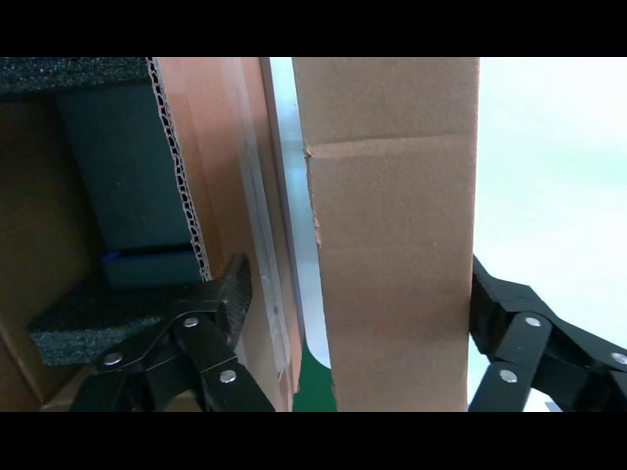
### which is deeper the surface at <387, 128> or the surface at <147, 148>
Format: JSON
{"result": "surface at <147, 148>"}

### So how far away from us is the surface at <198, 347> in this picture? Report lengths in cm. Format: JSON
{"result_cm": 10.2}

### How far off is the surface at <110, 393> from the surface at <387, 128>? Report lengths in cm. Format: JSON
{"result_cm": 10.0}

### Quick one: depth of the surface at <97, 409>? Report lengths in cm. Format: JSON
{"result_cm": 8.3}

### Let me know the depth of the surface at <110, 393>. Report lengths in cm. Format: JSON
{"result_cm": 8.8}

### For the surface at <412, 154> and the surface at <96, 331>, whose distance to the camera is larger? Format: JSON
{"result": "surface at <96, 331>"}

